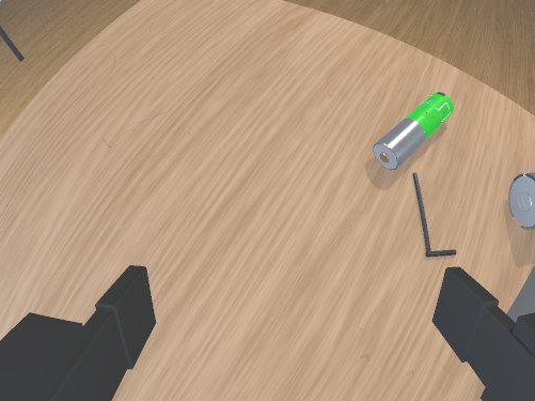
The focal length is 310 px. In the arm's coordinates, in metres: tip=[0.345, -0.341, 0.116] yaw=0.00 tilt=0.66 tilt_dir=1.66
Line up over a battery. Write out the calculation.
Battery: pixel (412, 130)
Where the gripper would land if lowered vertically: (297, 313)
Error right in the picture ~ 0.066 m
Error up in the picture ~ 0.093 m
Picture right, in the arm's axes = (cos(yaw), sin(yaw)) = (cos(0.00), sin(0.00)) = (1.000, 0.000)
Picture up, in the arm's axes = (-sin(yaw), cos(yaw)) = (0.000, 1.000)
Move = error right * picture right + error up * picture up = 0.066 * (1.000, 0.000) + 0.093 * (0.000, 1.000) = (0.066, 0.093) m
Target = tip + move = (0.345, -0.341) + (0.066, 0.093) = (0.411, -0.248) m
Distance to move = sqrt(0.066**2 + 0.093**2) = 0.114 m
Already lined up (within 0.02 m)? 0.114 >= 0.02, so no
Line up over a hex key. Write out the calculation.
Hex key: pixel (425, 225)
Where the gripper would land if lowered vertically: (297, 313)
Error right in the picture ~ 0.070 m
Error up in the picture ~ 0.043 m
Picture right, in the arm's axes = (cos(yaw), sin(yaw)) = (cos(0.00), sin(0.00)) = (1.000, 0.000)
Picture up, in the arm's axes = (-sin(yaw), cos(yaw)) = (0.000, 1.000)
Move = error right * picture right + error up * picture up = 0.070 * (1.000, 0.000) + 0.043 * (0.000, 1.000) = (0.070, 0.043) m
Target = tip + move = (0.345, -0.341) + (0.070, 0.043) = (0.415, -0.298) m
Distance to move = sqrt(0.070**2 + 0.043**2) = 0.082 m
Already lined up (within 0.02 m)? 0.082 >= 0.02, so no
